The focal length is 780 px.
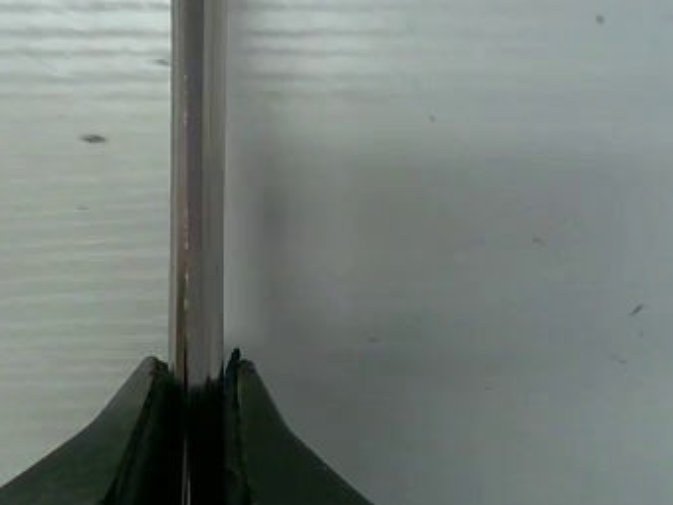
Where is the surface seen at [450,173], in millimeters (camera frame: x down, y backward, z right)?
(-16, -166, 23)

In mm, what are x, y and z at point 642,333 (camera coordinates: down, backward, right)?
(18, -175, 65)

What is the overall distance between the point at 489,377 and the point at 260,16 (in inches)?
3.57

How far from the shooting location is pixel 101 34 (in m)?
0.155

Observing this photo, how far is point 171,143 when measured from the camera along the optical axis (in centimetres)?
16.0

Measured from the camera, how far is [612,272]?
17.2 cm

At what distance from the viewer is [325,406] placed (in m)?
0.173

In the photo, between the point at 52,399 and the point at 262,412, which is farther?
the point at 52,399

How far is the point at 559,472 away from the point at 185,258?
0.097 m

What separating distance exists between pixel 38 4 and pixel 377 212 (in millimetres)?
81

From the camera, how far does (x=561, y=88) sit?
0.164m

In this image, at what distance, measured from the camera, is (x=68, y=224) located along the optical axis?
161 mm

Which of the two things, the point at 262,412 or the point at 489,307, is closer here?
the point at 262,412

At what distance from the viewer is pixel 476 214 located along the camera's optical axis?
16.8cm

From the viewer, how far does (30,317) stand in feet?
0.538

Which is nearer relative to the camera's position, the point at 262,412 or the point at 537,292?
the point at 262,412

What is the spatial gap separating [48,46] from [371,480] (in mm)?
118

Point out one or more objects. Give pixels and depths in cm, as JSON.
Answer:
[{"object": "thin metal spatula", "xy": [194, 84], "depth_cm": 15.8}]
